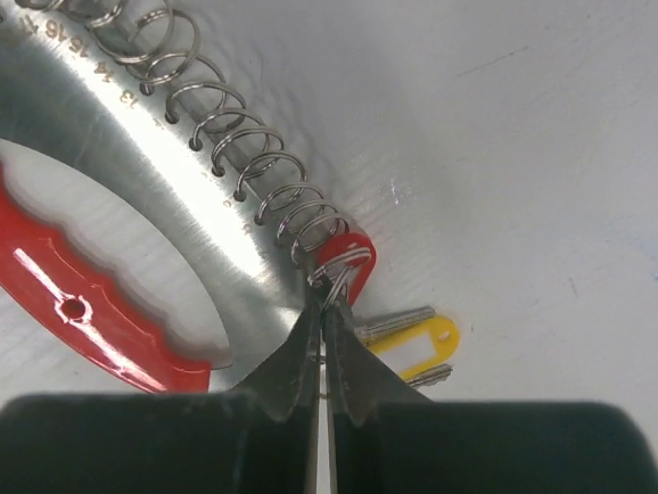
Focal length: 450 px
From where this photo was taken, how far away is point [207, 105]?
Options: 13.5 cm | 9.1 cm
13.5 cm
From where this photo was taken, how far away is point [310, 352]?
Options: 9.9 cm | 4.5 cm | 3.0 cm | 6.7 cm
9.9 cm
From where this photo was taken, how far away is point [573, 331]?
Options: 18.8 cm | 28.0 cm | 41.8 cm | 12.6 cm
18.8 cm
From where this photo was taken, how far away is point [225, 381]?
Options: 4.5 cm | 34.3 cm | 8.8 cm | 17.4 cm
17.4 cm
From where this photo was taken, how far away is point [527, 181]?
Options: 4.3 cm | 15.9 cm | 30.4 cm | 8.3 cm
15.9 cm
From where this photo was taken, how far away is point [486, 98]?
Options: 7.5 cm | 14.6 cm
14.6 cm
